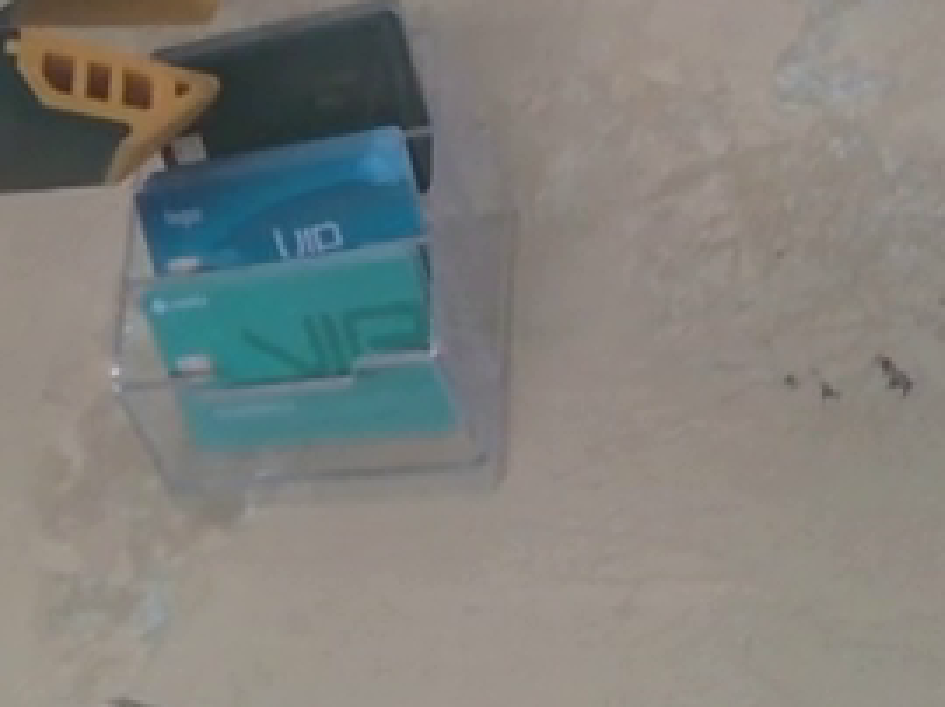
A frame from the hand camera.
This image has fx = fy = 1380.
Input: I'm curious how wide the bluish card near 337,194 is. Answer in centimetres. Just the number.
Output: 3
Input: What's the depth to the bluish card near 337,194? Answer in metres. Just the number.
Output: 0.40
